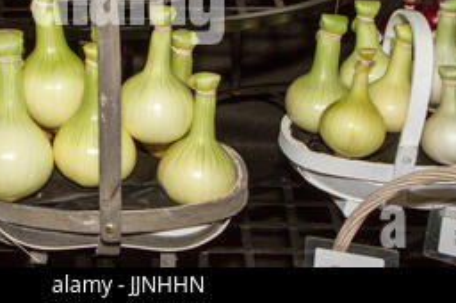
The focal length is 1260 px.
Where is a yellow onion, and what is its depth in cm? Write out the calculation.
Location: (8, 131)
Edge pixels: (6, 31), (9, 200)
Size in pixels = √((9 - 6)² + (200 - 31)²) = 169 px
Physical size ≈ 16.2 cm
Distance from the camera = focal length × physical size / size in pixels = 1260 × 16.2 / 169 = 120.8 cm
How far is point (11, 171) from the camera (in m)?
1.198
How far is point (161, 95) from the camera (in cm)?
123.7
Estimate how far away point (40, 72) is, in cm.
125.0
